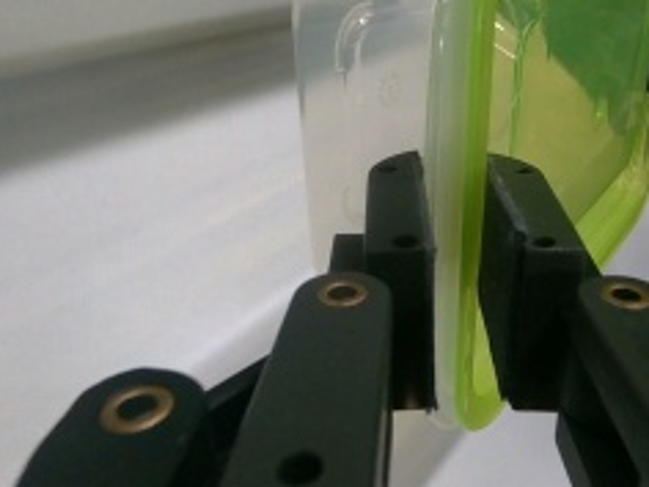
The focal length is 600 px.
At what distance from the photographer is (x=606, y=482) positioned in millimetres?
68

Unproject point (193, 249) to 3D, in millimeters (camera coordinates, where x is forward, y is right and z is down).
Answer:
(253, -52, 2)

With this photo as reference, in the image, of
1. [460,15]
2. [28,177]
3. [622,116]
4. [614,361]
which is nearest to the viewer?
[614,361]

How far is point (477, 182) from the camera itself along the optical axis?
10.0 cm

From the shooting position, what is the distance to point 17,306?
215 millimetres

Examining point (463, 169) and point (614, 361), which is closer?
point (614, 361)

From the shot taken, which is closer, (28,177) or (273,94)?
(28,177)

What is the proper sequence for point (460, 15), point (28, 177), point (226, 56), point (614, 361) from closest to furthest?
point (614, 361) → point (460, 15) → point (28, 177) → point (226, 56)

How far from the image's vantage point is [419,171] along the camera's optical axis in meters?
0.106

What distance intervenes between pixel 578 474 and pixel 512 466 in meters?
0.218

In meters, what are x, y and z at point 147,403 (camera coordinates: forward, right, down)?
(0.065, -0.018, 0.016)

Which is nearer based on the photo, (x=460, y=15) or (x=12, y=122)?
(x=460, y=15)

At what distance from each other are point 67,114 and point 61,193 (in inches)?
1.54

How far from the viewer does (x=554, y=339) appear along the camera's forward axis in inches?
3.19

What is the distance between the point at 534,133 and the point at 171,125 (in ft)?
0.549

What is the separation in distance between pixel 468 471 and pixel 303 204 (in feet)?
0.469

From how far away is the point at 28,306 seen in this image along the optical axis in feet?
0.709

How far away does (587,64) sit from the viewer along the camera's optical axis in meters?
0.178

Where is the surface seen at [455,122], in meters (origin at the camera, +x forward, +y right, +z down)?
(0.096, 0.022, -0.020)

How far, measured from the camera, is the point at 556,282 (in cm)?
7.8

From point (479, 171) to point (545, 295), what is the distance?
0.028 m

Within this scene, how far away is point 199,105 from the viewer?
29.1cm

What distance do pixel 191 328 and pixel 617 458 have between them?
0.187 meters
